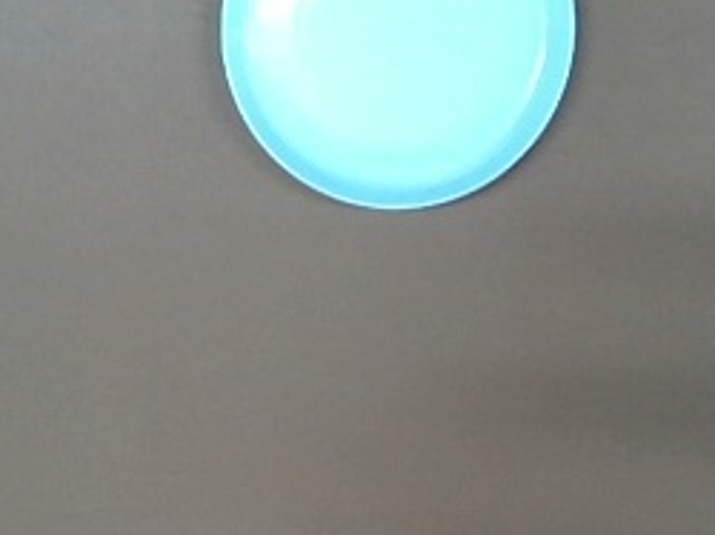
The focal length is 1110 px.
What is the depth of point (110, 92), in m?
0.612
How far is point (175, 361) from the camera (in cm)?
64.2
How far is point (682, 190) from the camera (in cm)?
60.6
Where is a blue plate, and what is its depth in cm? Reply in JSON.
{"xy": [401, 1], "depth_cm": 58.5}
